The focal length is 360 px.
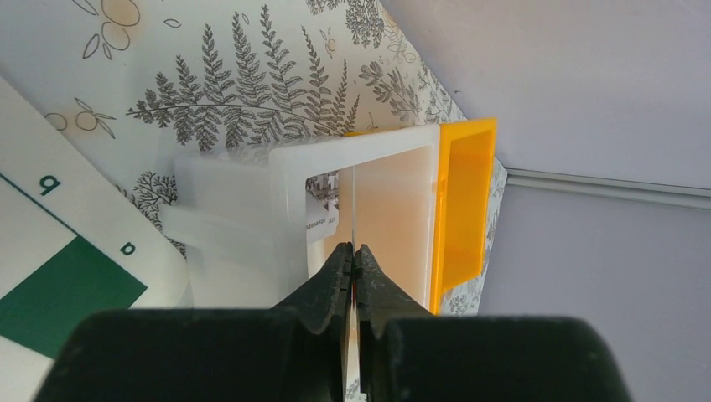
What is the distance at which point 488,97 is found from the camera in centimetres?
40.5

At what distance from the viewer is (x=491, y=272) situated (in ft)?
2.357

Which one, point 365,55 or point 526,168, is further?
point 526,168

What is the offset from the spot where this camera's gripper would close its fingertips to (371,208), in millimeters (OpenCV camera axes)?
(11, -17, 72)

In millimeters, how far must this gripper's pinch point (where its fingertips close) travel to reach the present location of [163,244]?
84

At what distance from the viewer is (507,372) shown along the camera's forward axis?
0.030m

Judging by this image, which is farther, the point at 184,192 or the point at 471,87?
the point at 471,87

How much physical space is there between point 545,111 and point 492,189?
0.244 metres

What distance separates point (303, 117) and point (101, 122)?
10.9cm

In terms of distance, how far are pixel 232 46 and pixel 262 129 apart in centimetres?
4.3

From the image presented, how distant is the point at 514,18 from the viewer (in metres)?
0.256

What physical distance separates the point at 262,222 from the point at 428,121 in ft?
0.925

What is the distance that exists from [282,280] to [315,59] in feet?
0.501

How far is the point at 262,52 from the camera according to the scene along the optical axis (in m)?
0.187

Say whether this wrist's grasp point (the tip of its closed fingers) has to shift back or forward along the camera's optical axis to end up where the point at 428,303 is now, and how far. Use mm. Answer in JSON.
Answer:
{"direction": "forward", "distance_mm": 72}

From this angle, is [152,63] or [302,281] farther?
[152,63]

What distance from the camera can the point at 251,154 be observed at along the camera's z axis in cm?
15.3

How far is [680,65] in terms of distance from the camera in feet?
0.852

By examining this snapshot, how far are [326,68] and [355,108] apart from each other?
41 millimetres

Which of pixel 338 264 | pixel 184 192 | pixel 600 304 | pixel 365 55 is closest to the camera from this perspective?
pixel 338 264

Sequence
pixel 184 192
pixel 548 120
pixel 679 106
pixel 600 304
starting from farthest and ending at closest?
pixel 600 304 > pixel 548 120 > pixel 679 106 > pixel 184 192

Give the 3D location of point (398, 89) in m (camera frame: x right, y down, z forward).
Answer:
(0.035, -0.099, 0.307)

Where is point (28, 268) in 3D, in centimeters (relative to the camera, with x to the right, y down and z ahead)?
(-11.2, 2.2, 12.1)

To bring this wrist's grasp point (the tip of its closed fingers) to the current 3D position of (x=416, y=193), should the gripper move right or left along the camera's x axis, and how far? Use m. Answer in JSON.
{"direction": "right", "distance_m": 0.035}

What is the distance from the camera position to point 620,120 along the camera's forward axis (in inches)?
14.68

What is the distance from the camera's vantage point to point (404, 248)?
0.216 meters

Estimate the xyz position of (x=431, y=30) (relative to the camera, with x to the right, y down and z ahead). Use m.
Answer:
(0.062, -0.146, 0.301)
